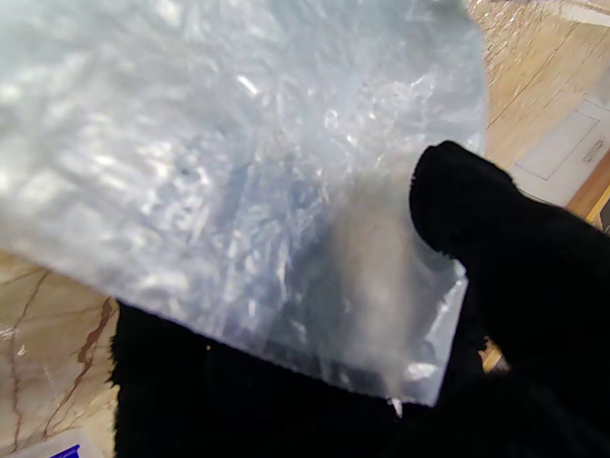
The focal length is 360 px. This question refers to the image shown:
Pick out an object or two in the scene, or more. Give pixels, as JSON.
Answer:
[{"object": "film", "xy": [212, 190]}]

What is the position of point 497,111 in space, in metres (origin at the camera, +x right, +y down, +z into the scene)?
(0.207, -0.127, 0.364)

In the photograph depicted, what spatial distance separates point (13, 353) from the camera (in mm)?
152

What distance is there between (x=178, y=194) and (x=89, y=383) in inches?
5.08

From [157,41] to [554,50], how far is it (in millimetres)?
447

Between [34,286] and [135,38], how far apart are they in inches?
3.84

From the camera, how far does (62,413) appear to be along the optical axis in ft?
0.632

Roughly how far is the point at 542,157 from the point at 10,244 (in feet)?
2.472

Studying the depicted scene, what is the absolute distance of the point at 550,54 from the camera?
1.237 feet

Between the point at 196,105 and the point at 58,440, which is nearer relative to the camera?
the point at 196,105

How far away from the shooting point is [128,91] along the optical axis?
117mm

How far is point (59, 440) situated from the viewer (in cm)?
19.9

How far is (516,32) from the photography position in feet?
0.937

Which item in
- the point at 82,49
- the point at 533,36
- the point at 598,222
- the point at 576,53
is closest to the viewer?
the point at 82,49

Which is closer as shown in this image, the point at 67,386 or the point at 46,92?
the point at 46,92

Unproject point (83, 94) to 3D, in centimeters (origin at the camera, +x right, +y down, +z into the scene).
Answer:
(-6.6, -4.1, 11.2)

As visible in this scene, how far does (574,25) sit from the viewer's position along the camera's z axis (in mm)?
374

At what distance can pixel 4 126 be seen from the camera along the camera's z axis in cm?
10.7
